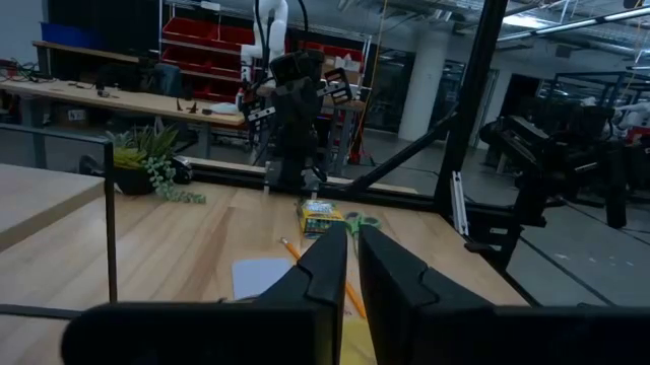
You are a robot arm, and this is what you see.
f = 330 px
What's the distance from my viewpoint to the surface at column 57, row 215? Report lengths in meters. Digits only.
0.224
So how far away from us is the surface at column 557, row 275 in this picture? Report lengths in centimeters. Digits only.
244.1
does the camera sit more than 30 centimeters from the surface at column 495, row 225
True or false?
true
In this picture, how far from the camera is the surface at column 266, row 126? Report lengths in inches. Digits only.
24.5
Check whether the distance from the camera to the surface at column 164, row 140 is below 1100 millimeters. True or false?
true
